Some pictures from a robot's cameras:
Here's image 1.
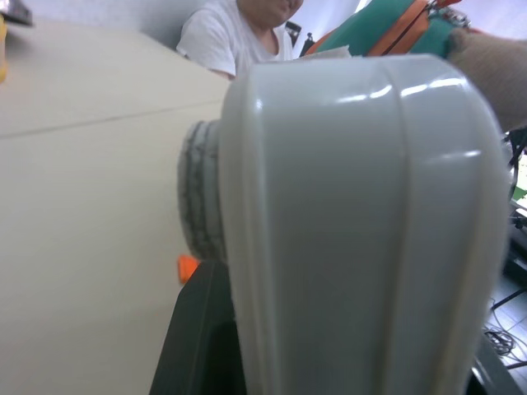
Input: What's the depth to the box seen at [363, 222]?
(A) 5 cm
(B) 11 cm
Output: (A)
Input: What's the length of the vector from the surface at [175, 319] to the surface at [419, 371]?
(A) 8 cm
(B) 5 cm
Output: (B)
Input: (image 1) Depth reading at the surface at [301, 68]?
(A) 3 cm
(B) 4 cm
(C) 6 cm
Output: (C)
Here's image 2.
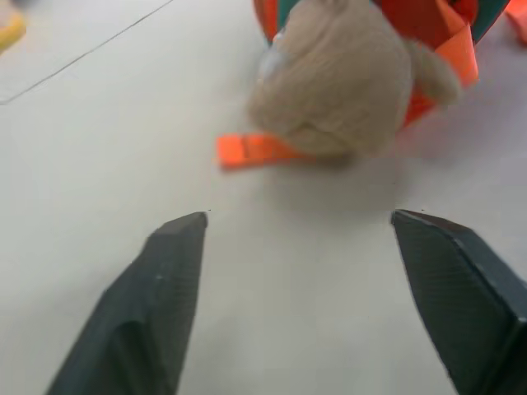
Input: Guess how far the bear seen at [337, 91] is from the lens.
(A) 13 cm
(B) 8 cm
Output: (A)
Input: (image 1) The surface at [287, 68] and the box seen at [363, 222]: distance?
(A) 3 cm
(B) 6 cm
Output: (A)
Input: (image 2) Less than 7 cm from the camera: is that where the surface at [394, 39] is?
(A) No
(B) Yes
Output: (A)
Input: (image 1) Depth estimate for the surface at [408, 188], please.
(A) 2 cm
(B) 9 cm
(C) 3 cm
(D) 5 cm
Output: (D)
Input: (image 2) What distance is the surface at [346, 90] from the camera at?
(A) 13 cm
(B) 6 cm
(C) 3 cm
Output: (A)
